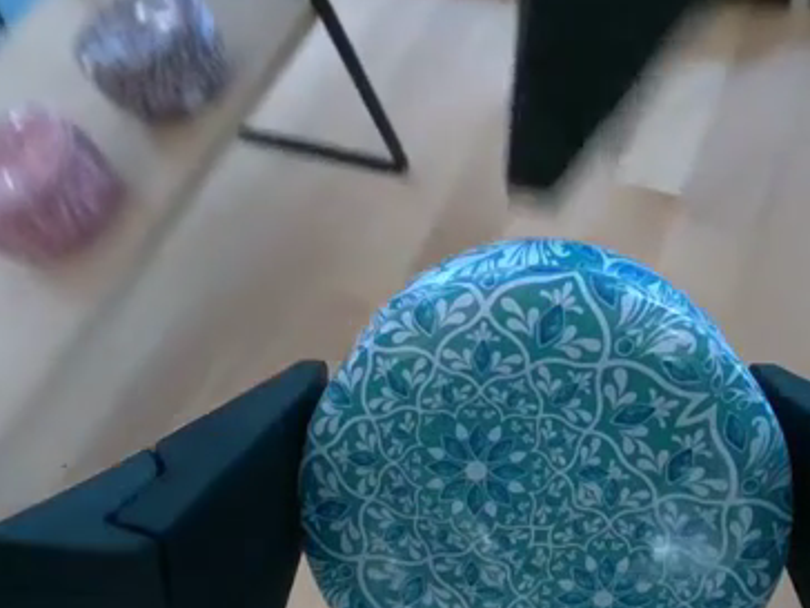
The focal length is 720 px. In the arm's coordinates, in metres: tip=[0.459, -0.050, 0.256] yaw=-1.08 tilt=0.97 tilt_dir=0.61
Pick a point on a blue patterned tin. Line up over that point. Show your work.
Blue patterned tin: pixel (546, 450)
Where the gripper would land: (531, 395)
Gap right in the picture ≈ 0.003 m
Gap up in the picture ≈ -0.016 m
Picture right, in the arm's axes = (cos(yaw), sin(yaw)) = (cos(-1.08), sin(-1.08)) = (0.471, -0.882)
Picture up, in the arm's axes = (-sin(yaw), cos(yaw)) = (0.882, 0.471)
Move = gap right · picture right + gap up · picture up = 0.003 · (0.471, -0.882) + (-0.016) · (0.882, 0.471) = (-0.013, -0.010) m
New position = tip + move = (0.459, -0.050) + (-0.013, -0.010) = (0.446, -0.060) m
Length of the move = √((-0.013)² + (-0.010)²) = 0.016 m
Lined up already (within 0.02 m)? 0.016 < 0.02, so yes
